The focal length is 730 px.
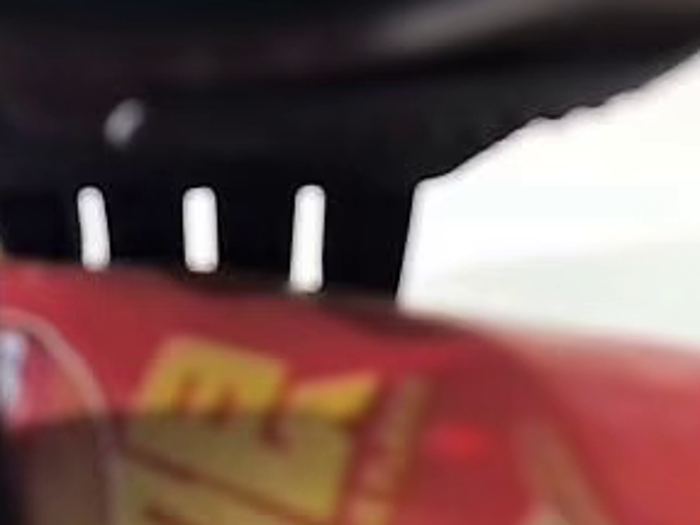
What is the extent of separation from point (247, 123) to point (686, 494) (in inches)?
1.95

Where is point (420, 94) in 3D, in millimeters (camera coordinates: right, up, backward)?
(6, 14, -65)

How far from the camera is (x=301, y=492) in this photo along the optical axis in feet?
0.239

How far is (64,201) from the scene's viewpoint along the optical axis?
0.293ft

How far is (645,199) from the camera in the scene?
784 mm

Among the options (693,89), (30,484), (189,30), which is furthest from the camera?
(693,89)

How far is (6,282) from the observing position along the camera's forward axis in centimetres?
8.6

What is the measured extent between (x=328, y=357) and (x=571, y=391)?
0.024 m

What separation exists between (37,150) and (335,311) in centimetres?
3.5

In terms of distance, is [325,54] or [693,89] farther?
[693,89]

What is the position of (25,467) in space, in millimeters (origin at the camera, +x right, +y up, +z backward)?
(-36, -23, -77)

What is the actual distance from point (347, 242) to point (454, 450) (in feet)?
0.112

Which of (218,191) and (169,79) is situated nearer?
(169,79)

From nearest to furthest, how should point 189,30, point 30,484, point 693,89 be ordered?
1. point 189,30
2. point 30,484
3. point 693,89

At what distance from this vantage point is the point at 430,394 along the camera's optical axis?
0.074 meters

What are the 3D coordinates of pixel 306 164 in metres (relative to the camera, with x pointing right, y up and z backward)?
(-0.005, 0.011, -0.084)

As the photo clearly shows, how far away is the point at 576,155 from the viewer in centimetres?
84.3

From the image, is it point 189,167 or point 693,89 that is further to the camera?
point 693,89

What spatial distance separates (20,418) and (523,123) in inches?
2.39

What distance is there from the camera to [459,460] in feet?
0.234

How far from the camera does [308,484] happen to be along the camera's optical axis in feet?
0.239

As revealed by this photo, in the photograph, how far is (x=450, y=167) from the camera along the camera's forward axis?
8.6 centimetres

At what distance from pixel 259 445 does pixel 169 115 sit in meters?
0.034
